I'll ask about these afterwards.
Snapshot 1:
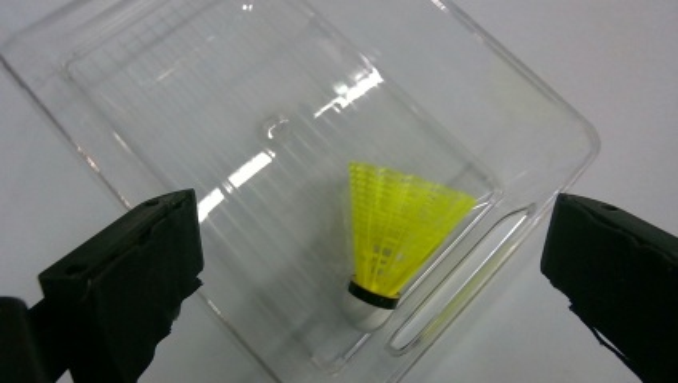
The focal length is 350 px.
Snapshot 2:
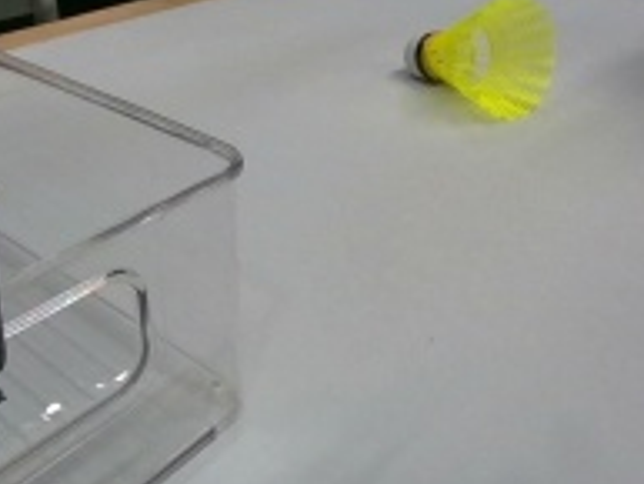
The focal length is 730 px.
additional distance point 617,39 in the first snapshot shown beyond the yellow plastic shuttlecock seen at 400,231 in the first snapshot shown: 8 cm
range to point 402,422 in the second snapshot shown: 21 cm
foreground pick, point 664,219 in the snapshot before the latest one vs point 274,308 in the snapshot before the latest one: Point 274,308 in the snapshot before the latest one
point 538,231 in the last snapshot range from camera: 29 cm
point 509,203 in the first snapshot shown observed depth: 21 cm
